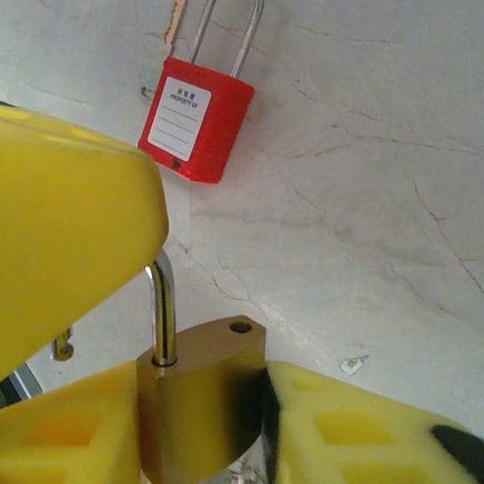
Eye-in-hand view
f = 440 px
Question: Considering only the red padlock near (195, 118) and the shackle near (163, 305), is the shackle near (163, 305) in the background or the foreground?
Answer: the foreground

Question: First claim: the shackle near (163, 305) is nearer the camera than the red padlock near (195, 118). Second claim: the red padlock near (195, 118) is nearer the camera than the shackle near (163, 305). Which is false, the first claim or the second claim?
Answer: the second claim

